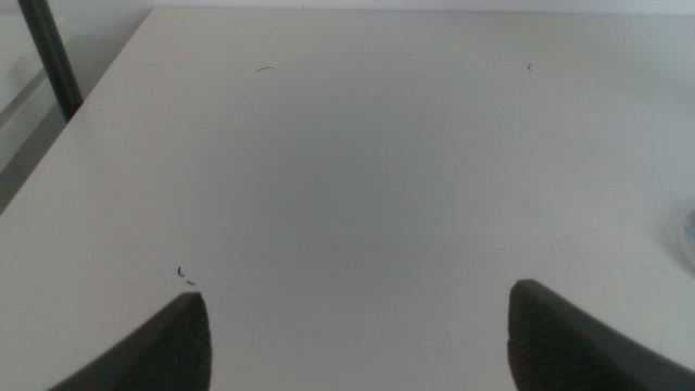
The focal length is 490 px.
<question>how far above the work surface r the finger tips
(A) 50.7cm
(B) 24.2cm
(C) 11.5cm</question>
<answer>(C) 11.5cm</answer>
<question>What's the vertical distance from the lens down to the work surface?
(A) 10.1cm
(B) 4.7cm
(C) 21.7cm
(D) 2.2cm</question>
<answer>(C) 21.7cm</answer>
